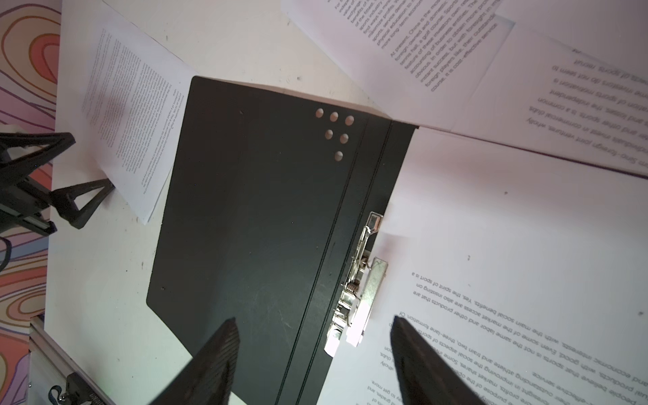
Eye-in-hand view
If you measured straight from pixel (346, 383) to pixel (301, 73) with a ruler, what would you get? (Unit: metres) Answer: 0.277
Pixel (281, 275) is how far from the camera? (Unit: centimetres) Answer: 23.3
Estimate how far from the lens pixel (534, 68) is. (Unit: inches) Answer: 6.0
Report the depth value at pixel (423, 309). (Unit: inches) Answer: 7.1
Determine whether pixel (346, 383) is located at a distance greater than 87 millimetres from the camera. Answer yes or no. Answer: yes
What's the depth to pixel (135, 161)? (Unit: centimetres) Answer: 34.1
